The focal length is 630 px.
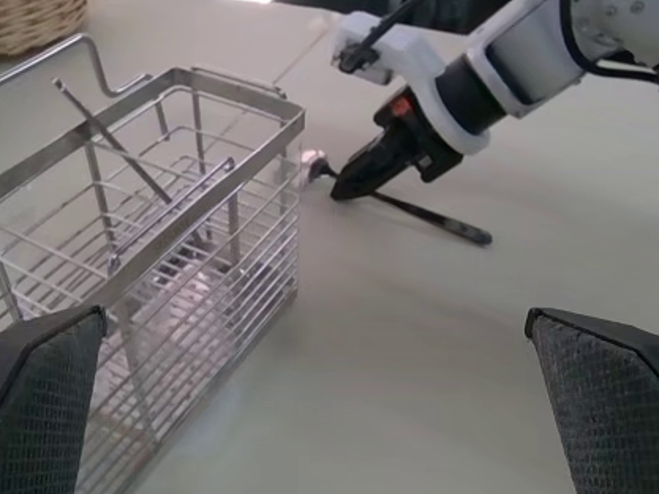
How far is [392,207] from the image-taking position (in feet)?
1.485

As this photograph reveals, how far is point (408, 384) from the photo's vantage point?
0.342 metres

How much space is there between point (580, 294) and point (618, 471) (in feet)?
1.107

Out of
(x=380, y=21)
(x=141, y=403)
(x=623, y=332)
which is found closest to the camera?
(x=623, y=332)

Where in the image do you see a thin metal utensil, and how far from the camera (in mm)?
(111,139), 280 mm

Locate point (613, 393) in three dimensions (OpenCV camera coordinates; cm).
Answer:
(3.6, 1.9, 8.1)

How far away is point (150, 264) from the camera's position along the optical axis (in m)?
0.224

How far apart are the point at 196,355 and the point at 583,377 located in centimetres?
26.3

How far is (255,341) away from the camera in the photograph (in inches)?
14.06

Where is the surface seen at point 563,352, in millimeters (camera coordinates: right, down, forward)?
(35, 16, 95)

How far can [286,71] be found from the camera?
613 millimetres

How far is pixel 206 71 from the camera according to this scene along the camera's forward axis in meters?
0.313

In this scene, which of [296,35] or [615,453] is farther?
[296,35]

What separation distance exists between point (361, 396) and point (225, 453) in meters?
0.079

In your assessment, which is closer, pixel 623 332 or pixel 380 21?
pixel 623 332

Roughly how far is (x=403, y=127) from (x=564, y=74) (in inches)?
3.66

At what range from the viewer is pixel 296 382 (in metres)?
0.339

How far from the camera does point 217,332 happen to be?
13.40 inches
